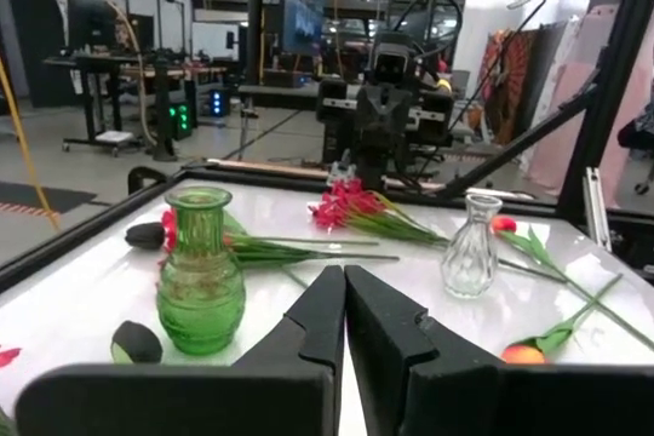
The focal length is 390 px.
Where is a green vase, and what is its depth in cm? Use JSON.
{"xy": [201, 291], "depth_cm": 29.9}
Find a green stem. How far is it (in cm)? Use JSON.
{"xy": [602, 308], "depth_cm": 44.0}
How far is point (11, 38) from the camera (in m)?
5.011
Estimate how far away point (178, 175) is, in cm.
75.7
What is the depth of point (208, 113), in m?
5.876
